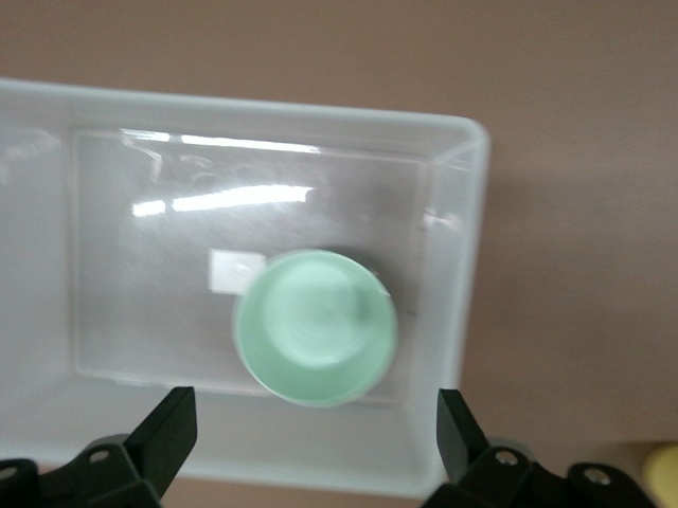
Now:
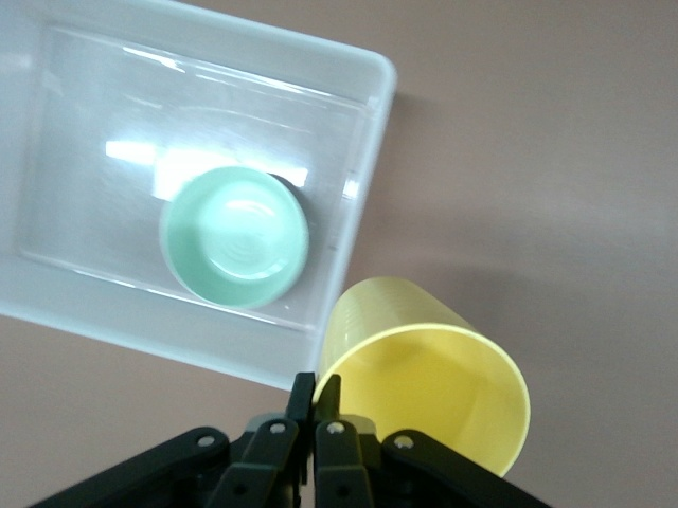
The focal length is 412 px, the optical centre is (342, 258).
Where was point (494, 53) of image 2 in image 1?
[558, 76]
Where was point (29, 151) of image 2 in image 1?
[70, 266]
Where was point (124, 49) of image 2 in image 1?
[155, 141]
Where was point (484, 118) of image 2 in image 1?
[557, 147]
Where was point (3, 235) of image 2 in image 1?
[59, 360]
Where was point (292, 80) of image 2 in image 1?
[343, 144]
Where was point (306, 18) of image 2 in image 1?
[347, 74]
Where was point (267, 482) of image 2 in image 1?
on the gripper
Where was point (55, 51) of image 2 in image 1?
[82, 156]
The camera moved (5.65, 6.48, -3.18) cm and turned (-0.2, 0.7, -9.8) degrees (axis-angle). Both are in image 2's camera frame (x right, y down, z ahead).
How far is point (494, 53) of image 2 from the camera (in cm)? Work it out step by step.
Match in image 1: (558, 76)
Lens distortion: small
With the camera's turn undone = (558, 76) rotated by (0.2, -0.7, 9.8) degrees = (580, 114)
Parallax in x = 580 - 494 = 86 px
Pixels from centre = 580 - 342 = 238 px
Depth = (focal length * move right - pixels from centre * move ahead) / parallax = (412 * 5.65 - 238 * (-3.18)) / 86 = (2327.8 - (-756.84)) / 86 = 3084.64 / 86 = 35.9 cm
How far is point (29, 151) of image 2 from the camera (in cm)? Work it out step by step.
Match in image 1: (70, 266)
Lens distortion: small
With the camera's turn undone = (70, 266) rotated by (0.2, -0.7, 9.8) degrees = (65, 217)
Parallax in y = 217 - 151 = 66 px
Pixels from centre = 217 - 258 = -41 px
Depth = (focal length * move down - pixels from centre * move ahead) / parallax = (412 * 6.48 - (-41) * (-3.18)) / 66 = (2669.76 - 130.38) / 66 = 2539.38 / 66 = 38.5 cm
